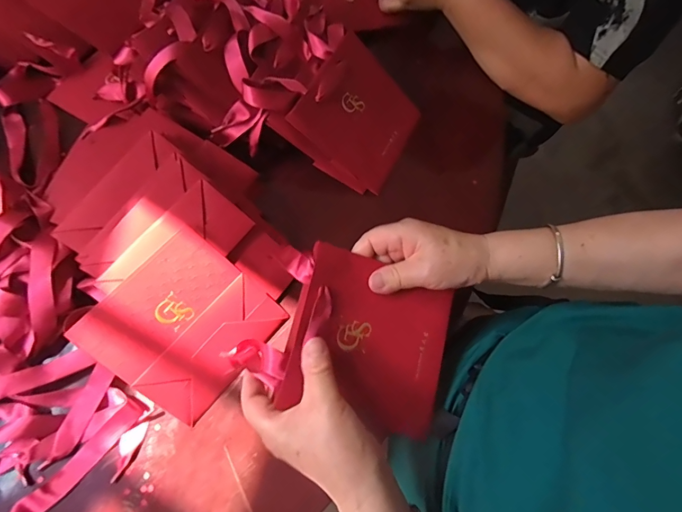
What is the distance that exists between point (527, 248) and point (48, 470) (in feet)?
1.545

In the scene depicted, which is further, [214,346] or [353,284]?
[214,346]

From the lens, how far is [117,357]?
1.233ft

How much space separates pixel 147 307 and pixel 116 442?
0.432 ft

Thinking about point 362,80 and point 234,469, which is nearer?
point 234,469

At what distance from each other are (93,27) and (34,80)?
103 millimetres

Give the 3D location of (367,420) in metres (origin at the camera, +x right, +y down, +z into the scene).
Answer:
(0.022, 0.135, 0.331)

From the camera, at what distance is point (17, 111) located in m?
0.532

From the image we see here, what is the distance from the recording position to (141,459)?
39.0cm

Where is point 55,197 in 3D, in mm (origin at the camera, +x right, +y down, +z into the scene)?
(-313, -65, 467)

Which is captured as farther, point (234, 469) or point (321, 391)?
point (234, 469)

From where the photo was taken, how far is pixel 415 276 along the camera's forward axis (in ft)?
1.118

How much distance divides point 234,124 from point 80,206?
0.578 ft

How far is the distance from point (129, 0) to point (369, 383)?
60.3 centimetres

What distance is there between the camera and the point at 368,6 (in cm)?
59.7

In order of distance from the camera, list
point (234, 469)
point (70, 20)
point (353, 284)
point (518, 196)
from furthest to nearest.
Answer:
point (518, 196), point (70, 20), point (234, 469), point (353, 284)

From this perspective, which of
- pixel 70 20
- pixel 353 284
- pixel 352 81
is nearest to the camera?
pixel 353 284

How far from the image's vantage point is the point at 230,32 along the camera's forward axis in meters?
0.460

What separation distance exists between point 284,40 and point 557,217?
4.255 feet

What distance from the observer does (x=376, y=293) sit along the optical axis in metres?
0.354

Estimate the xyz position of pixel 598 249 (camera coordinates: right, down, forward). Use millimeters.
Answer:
(215, -5, 324)

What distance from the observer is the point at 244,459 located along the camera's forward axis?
395mm

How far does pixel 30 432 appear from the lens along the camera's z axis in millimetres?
387
